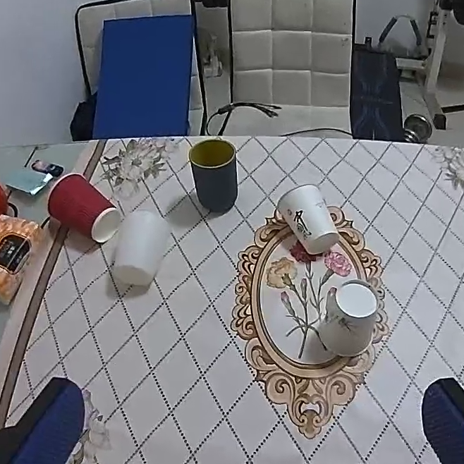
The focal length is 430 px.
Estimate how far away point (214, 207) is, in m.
0.698
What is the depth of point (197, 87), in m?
1.334
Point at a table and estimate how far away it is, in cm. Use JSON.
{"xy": [178, 455], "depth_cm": 46.8}
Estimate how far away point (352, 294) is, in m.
0.500
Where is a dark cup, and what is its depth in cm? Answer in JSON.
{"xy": [214, 174], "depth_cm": 63.8}
